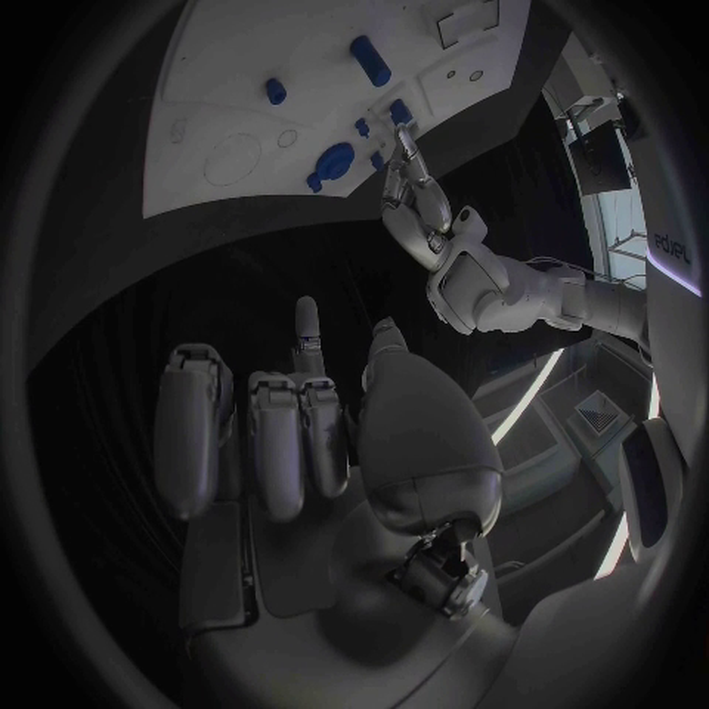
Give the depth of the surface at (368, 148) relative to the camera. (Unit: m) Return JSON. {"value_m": 0.258}
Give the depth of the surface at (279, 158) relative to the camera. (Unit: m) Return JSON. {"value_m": 0.186}
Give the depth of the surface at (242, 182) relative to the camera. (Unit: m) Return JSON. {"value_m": 0.184}
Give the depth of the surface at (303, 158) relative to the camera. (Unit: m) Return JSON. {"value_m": 0.211}
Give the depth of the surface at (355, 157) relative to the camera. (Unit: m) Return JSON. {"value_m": 0.268}
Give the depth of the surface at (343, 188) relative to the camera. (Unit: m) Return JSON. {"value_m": 0.358}
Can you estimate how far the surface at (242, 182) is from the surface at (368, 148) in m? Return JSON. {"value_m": 0.206}
